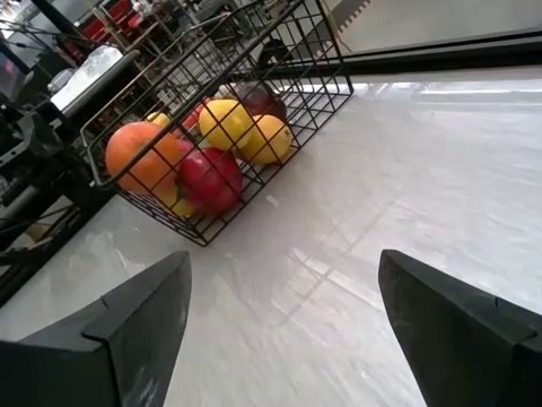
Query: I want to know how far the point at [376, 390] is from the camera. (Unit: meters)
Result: 0.195 meters
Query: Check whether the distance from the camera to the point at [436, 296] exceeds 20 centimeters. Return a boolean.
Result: False
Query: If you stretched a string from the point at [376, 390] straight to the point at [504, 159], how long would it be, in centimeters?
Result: 16.8 centimeters
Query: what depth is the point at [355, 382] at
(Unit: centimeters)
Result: 20.4 centimeters
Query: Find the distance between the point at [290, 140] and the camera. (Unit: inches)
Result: 15.6 inches
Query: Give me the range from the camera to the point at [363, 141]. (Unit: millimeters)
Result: 344 millimeters
